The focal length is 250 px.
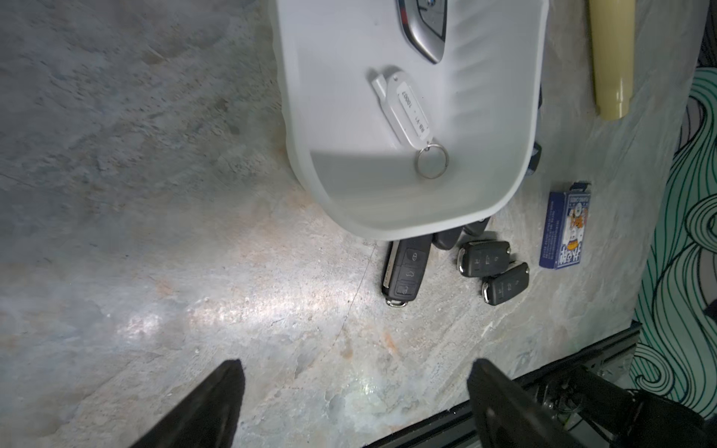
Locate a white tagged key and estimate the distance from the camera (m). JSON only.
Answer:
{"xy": [407, 112], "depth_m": 0.182}

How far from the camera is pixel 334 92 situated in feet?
0.538

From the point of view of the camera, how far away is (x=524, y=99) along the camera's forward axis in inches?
6.74

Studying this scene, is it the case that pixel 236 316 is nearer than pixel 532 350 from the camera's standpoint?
Yes

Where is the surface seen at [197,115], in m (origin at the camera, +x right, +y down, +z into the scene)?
(-0.084, -0.056, 0.135)

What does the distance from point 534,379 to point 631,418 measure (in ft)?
0.432

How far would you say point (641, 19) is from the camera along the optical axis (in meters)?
0.342

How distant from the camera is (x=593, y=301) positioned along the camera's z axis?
0.424m

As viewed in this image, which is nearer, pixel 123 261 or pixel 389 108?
pixel 123 261

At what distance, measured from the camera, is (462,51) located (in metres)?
0.192

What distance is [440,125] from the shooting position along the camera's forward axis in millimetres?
206

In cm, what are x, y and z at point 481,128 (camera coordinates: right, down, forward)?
(9.9, -7.2, 19.6)

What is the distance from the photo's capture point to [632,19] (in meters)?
0.266

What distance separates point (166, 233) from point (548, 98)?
0.368 m

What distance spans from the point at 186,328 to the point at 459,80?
25.1cm

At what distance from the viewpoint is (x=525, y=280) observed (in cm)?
28.4

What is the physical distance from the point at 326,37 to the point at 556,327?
465mm

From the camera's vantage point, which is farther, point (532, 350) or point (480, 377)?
point (532, 350)
